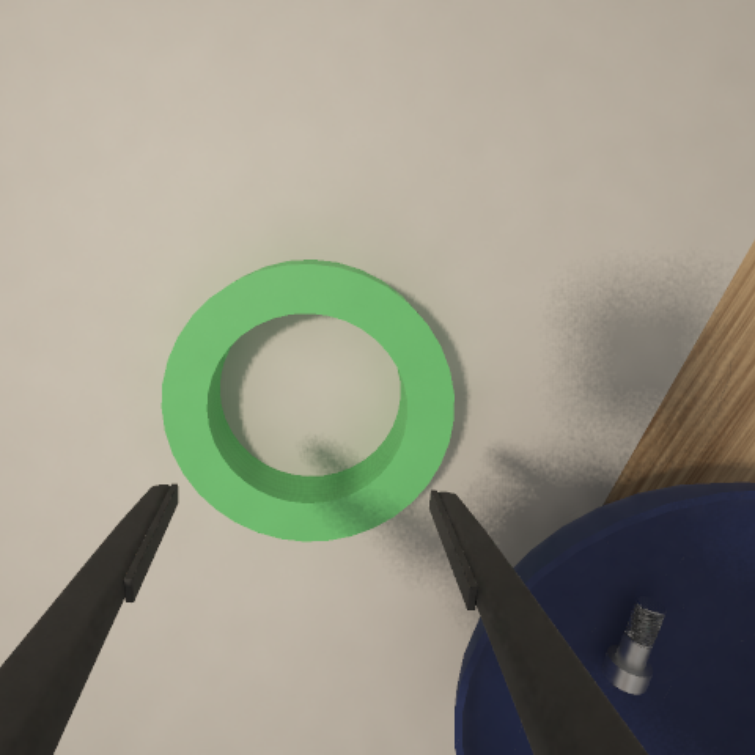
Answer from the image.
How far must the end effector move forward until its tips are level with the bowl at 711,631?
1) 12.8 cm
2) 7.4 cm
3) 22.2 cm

2

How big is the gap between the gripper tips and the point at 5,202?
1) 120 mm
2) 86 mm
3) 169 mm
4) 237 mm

3

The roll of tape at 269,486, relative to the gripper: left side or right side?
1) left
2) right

1

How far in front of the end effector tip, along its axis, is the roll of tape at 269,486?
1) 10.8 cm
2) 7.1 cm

2

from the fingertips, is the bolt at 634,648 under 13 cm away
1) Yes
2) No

2

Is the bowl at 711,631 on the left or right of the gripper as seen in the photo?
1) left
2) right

2

